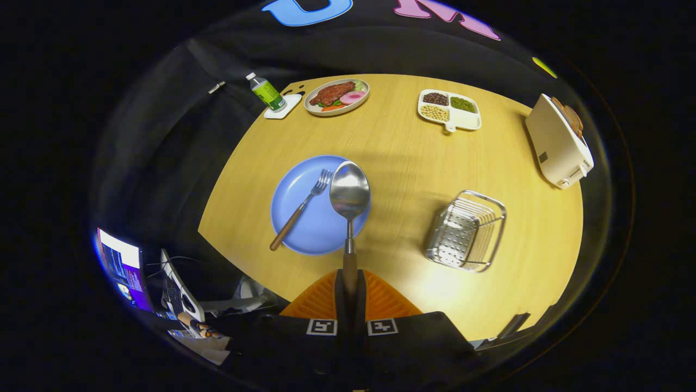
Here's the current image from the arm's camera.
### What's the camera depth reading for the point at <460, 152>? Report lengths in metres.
0.293 m

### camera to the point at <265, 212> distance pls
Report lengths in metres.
0.365 m

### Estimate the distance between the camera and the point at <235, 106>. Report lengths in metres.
0.675 m

